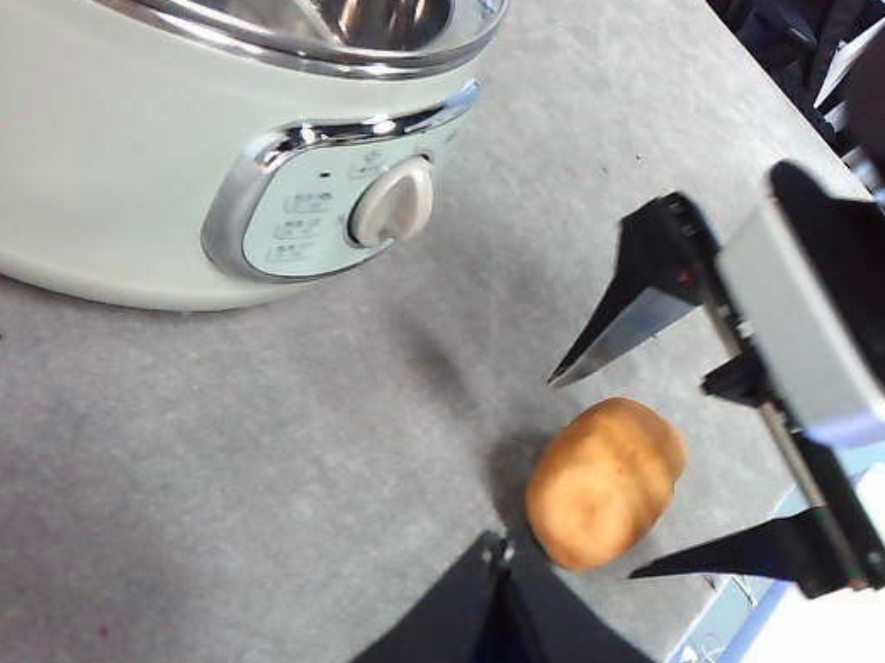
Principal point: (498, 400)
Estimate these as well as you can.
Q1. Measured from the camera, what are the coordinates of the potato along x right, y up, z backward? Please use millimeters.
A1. (46, -33, -332)

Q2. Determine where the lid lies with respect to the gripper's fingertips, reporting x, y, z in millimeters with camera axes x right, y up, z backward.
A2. (-66, 128, -75)

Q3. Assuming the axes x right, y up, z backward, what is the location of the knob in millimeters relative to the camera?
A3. (-40, 71, -290)

